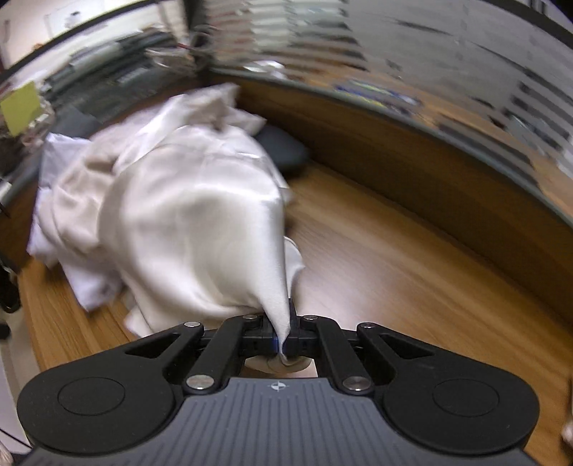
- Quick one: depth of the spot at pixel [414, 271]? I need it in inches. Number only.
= 11.1
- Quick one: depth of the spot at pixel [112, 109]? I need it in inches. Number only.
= 15.1
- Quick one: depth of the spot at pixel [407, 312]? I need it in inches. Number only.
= 10.1
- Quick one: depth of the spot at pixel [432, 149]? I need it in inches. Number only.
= 9.7
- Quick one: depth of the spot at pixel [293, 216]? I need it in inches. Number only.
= 13.7
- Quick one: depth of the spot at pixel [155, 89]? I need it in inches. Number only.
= 16.6
